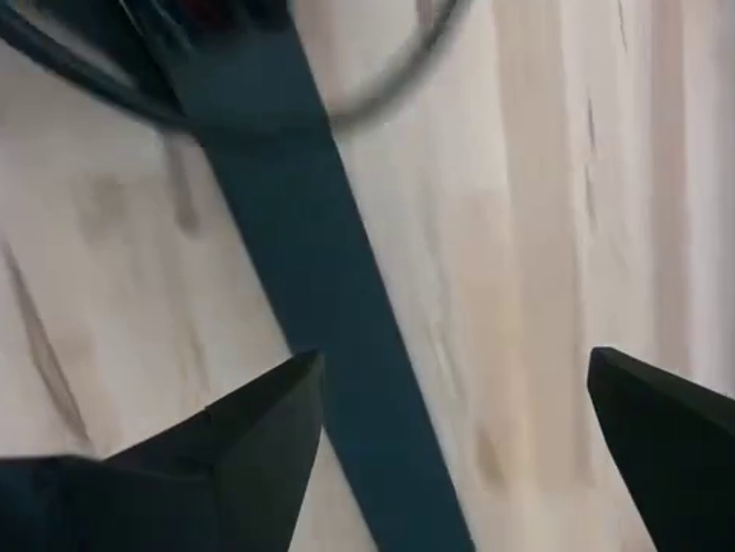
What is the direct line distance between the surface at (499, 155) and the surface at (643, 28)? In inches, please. Approx. 4.1 in.
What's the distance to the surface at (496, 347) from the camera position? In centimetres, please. Approx. 24.8 cm.
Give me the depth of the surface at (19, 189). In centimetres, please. Approx. 20.2 cm.
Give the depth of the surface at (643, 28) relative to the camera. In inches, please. Approx. 9.5 in.
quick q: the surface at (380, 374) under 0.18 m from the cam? No.
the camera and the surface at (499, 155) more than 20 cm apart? Yes.
